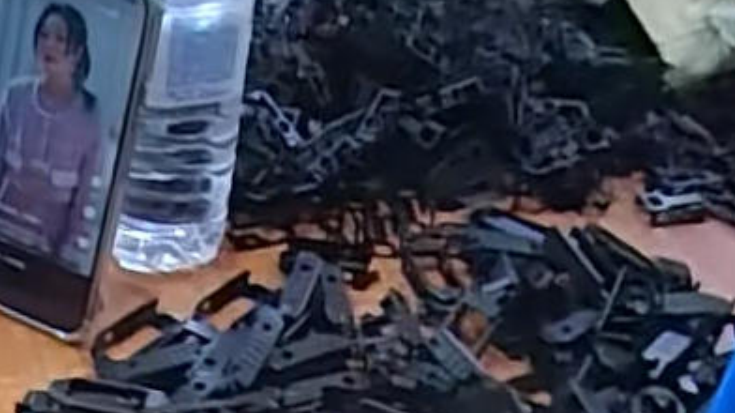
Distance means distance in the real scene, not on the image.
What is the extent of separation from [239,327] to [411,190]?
0.566ft

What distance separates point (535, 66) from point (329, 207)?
0.17m

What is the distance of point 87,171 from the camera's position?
0.46 m

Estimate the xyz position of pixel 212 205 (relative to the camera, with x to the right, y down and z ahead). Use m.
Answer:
(-0.079, -0.001, 0.553)

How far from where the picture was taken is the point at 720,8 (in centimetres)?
75.4

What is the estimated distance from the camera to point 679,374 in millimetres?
534

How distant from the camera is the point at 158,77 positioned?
0.47 m

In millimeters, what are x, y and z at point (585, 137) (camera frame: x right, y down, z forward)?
(128, -41, 689)

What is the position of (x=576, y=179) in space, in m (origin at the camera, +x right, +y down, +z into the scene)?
(0.117, -0.016, 0.655)

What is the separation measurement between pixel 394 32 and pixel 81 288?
260 mm

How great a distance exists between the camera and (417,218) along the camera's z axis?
24.27 inches

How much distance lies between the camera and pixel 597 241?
0.57 meters

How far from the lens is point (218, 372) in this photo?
46.3 centimetres

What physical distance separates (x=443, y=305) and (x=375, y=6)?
8.34 inches

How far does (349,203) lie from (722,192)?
0.725 feet

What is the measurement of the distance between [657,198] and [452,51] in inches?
5.71

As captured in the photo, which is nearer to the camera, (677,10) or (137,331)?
(137,331)

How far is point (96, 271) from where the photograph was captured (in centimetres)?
47.9

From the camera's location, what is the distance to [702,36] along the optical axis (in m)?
0.75

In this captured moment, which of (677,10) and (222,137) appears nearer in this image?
(222,137)
